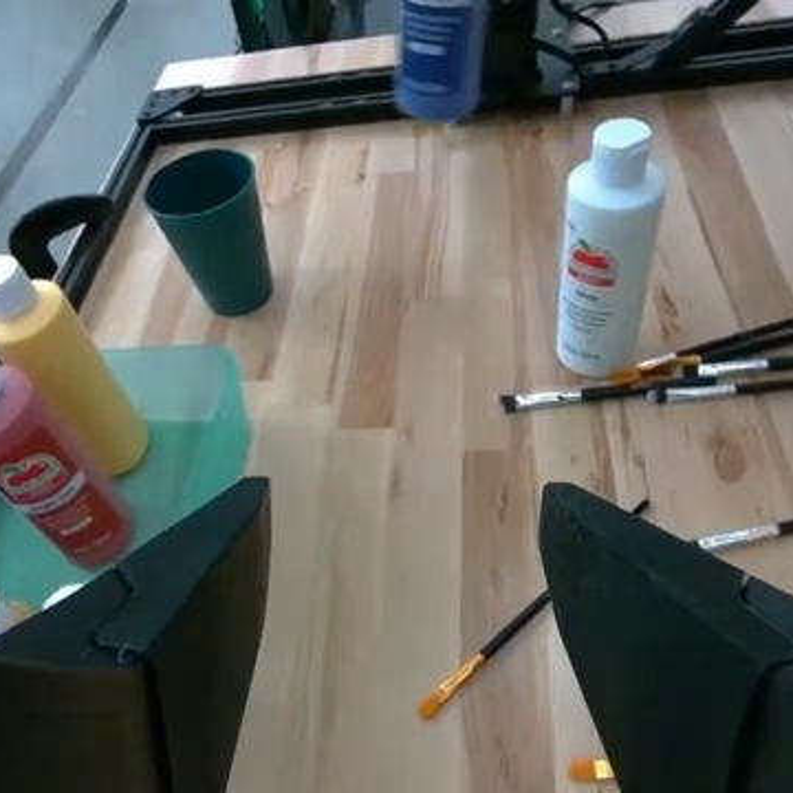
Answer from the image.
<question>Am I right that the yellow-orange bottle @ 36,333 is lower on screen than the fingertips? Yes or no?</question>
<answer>No.</answer>
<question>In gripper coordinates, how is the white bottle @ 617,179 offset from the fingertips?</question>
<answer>Relative to the gripper's fingertips, the white bottle @ 617,179 is positioned 0.126 meters right, 0.039 meters up and 0.279 meters forward.</answer>
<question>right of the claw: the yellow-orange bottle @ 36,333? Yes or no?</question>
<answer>No.</answer>
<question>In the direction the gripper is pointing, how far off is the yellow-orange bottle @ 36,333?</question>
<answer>Depth-wise, along the approach, the yellow-orange bottle @ 36,333 lies in front of the fingers by 0.270 meters.</answer>
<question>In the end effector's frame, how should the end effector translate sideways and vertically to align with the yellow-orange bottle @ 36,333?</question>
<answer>The in-plane displacement from the gripper axis to the yellow-orange bottle @ 36,333 amounts to 0.175 meters left and 0.039 meters down.</answer>
